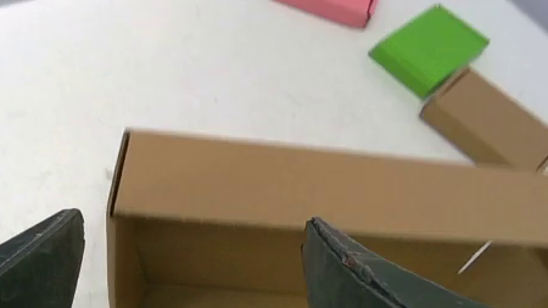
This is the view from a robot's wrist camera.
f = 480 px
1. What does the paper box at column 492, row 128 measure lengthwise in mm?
~135 mm
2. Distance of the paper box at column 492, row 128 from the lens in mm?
~512 mm
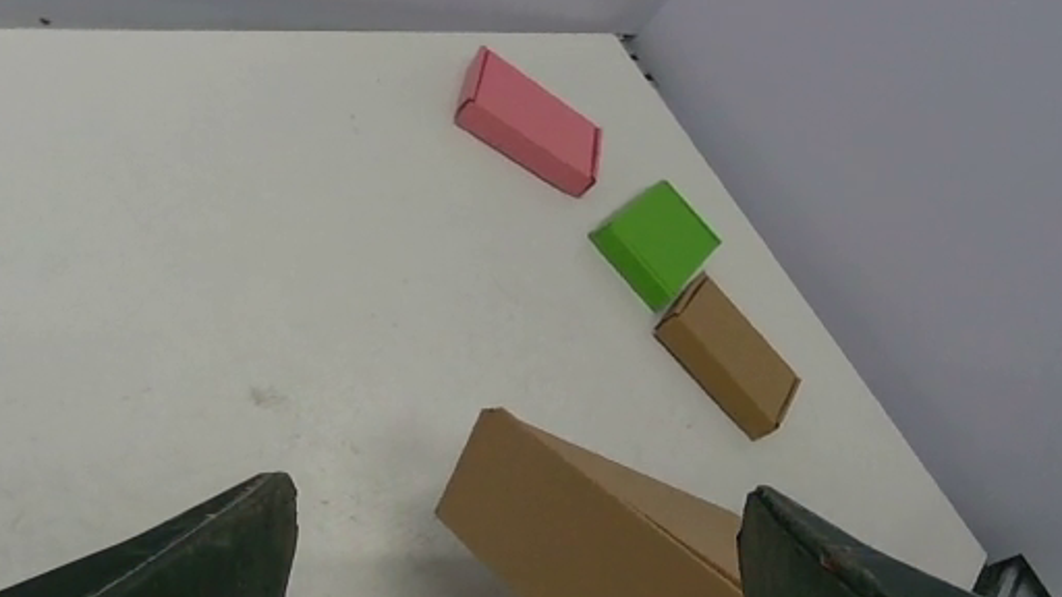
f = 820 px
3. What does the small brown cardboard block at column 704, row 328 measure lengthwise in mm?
~132 mm
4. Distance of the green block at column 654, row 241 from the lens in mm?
~706 mm
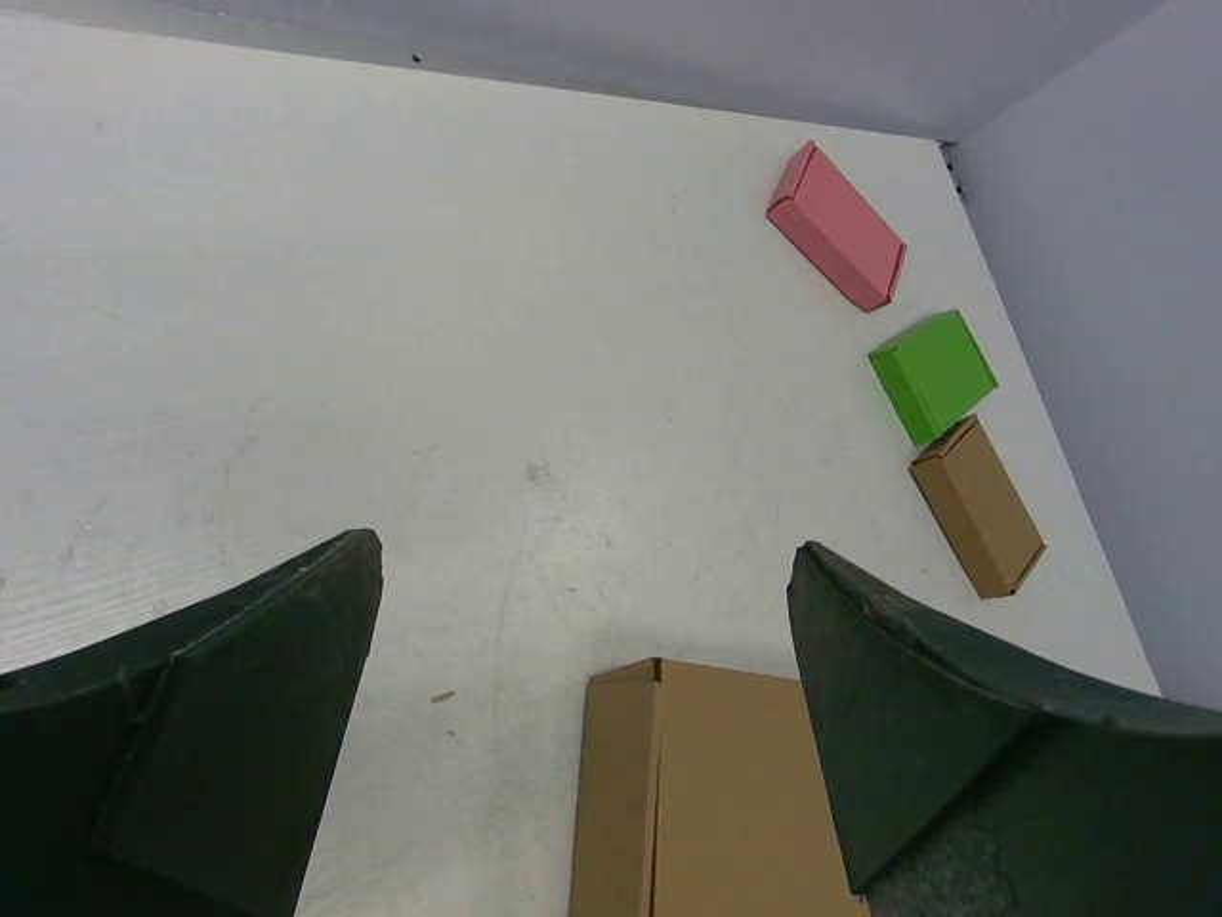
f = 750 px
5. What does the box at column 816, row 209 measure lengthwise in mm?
~134 mm
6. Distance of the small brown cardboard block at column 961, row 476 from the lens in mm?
~605 mm
